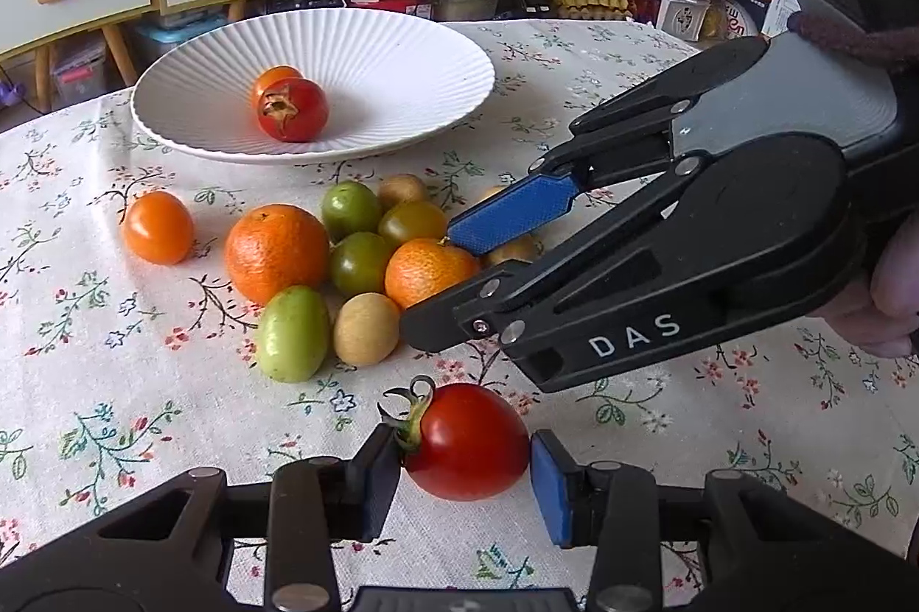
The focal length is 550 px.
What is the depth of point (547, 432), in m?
0.14
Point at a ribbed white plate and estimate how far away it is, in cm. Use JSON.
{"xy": [407, 51], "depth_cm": 32.8}
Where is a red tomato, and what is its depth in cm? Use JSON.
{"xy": [466, 442], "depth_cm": 13.6}
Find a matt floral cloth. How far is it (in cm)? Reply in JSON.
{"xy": [38, 324], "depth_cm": 18.8}
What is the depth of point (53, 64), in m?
0.82
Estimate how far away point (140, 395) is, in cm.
17.4
